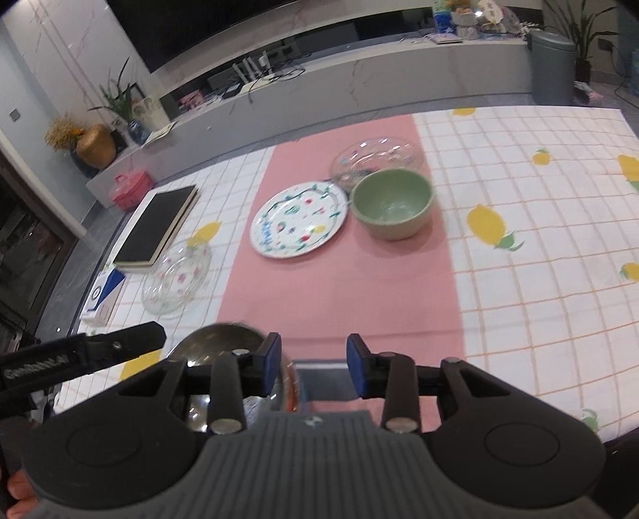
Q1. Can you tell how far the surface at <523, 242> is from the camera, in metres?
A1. 0.285

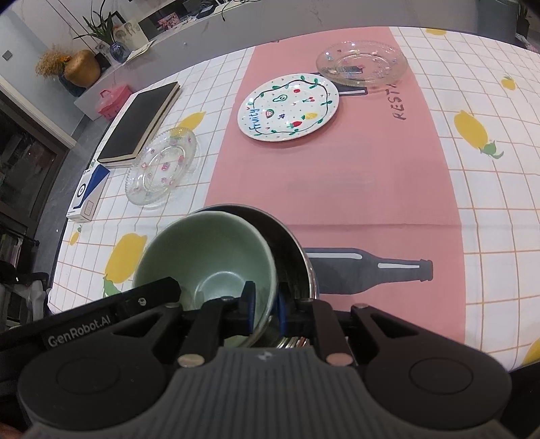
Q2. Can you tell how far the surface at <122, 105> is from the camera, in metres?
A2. 1.509

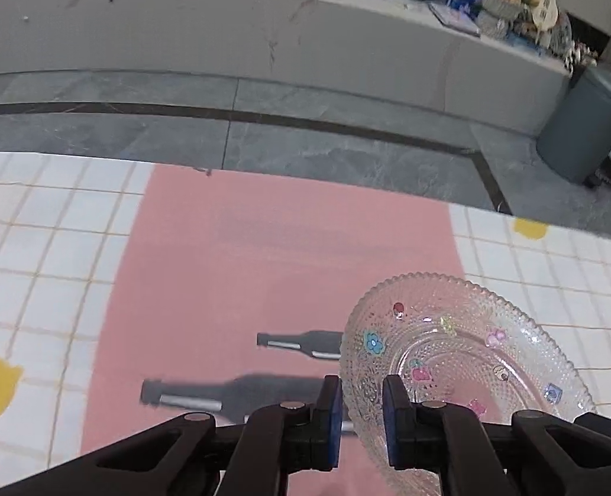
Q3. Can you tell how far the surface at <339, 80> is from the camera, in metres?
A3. 1.330

